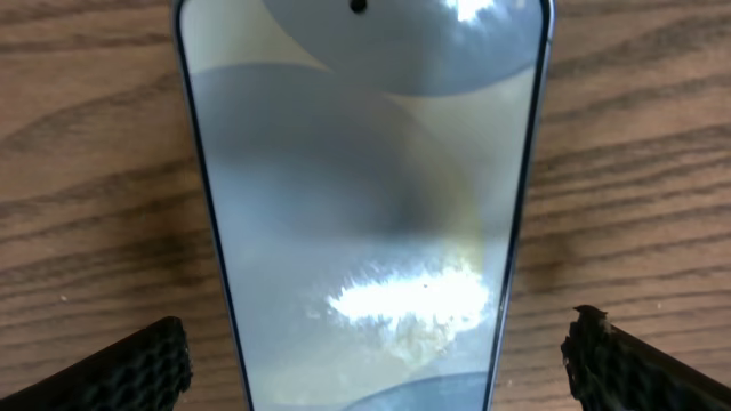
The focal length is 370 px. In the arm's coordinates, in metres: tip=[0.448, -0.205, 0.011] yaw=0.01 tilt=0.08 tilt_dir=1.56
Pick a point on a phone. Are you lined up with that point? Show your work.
Phone: pixel (363, 98)
Spot straight below the gripper: (363, 319)
Gap right in the image ≈ 0.000 m
Gap up in the image ≈ 0.058 m
Image right, in the arm's axes = (cos(yaw), sin(yaw)) = (cos(0.01), sin(0.01)) = (1.000, 0.010)
Image up, in the arm's axes = (-sin(yaw), cos(yaw)) = (-0.010, 1.000)
Move = gap right * image right + gap up * image up = 0.000 * (1.000, 0.010) + 0.058 * (-0.010, 1.000) = (-0.001, 0.058) m
New position = tip + move = (0.448, -0.205) + (-0.001, 0.058) = (0.447, -0.147) m
Distance to move = sqrt((-0.001)^2 + 0.058^2) = 0.058 m
Lined up (within 0.02 m)? 0.058 >= 0.02, so no
